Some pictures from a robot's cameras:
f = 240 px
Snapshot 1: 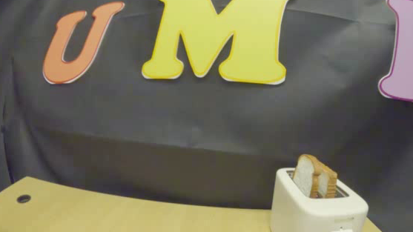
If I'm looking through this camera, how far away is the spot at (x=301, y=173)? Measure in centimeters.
42.1 cm from the camera.
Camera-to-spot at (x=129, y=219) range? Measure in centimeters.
Close to 51.2 cm.
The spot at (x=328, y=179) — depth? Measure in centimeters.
Somewhere near 36.1 cm.
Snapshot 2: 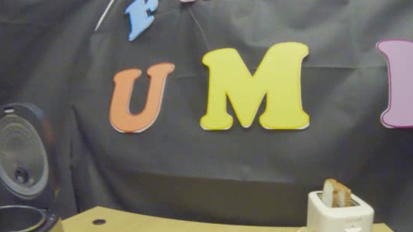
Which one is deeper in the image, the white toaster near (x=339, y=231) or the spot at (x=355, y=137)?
That would be the spot at (x=355, y=137).
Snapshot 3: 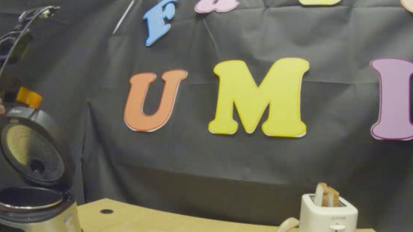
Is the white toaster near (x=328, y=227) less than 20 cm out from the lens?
no
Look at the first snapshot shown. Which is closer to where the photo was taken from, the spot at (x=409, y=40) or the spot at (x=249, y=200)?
The spot at (x=409, y=40) is nearer the lens.
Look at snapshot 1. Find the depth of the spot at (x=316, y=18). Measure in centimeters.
47.4 cm from the camera.
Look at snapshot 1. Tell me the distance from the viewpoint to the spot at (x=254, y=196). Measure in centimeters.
Looks like 55.6 cm.
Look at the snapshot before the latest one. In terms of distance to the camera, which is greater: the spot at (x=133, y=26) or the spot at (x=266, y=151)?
The spot at (x=133, y=26), by depth.
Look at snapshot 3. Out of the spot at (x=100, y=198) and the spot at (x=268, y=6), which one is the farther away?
Probably the spot at (x=100, y=198).
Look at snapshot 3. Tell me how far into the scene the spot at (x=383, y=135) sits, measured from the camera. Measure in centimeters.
57.8 cm or so.
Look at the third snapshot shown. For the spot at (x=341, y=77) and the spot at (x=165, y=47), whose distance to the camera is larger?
The spot at (x=165, y=47), it's more distant.
